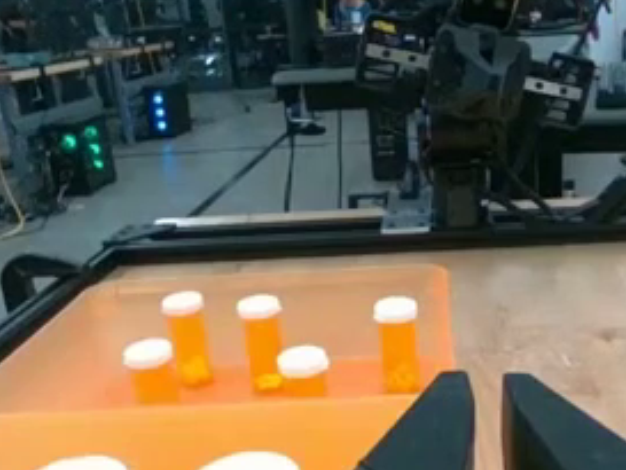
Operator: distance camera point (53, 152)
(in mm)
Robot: About 4685 millimeters
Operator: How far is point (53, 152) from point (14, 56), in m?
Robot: About 0.579 meters
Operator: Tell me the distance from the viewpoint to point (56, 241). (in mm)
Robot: About 3869 millimeters
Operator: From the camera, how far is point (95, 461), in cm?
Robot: About 31.8 centimeters
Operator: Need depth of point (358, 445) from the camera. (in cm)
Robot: About 34.3 centimeters
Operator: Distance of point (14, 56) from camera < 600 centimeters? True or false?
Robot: True
